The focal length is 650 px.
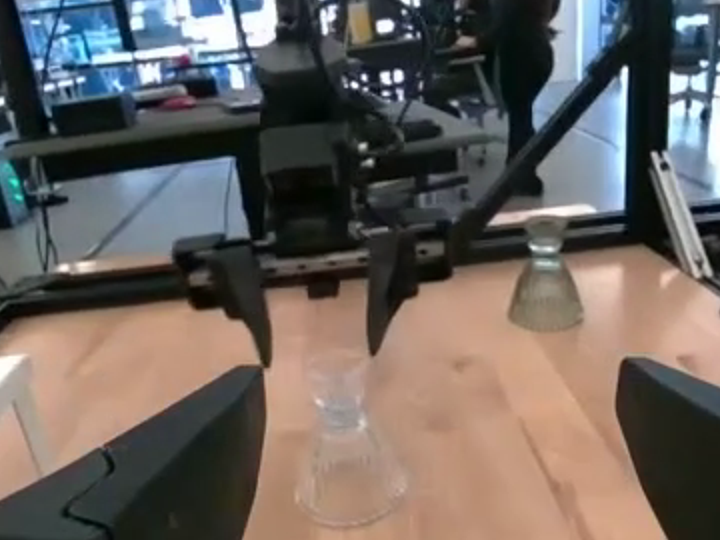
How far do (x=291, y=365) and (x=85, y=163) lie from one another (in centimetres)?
65.8

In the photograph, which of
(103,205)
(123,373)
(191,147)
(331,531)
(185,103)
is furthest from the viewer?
(103,205)

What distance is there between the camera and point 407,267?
42.1 cm

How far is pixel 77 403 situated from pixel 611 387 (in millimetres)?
427

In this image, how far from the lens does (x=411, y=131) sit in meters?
1.123

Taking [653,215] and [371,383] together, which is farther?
[653,215]

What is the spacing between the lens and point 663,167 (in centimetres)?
70.7

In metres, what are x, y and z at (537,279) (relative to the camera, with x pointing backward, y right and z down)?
(-0.585, 0.161, 0.008)

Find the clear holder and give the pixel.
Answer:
(341, 445)

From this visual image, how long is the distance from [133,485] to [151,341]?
1.971 ft

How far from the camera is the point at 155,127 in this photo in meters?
1.048

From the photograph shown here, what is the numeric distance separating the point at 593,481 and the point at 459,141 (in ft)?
2.662

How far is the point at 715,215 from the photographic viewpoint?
0.759m

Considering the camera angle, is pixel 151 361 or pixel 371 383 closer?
pixel 371 383

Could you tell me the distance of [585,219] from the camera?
0.777 m

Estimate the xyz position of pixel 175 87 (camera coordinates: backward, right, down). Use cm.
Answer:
(-138.8, -39.4, -39.0)

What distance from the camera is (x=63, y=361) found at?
61.4 centimetres

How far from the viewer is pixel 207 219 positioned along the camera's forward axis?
13.237 ft
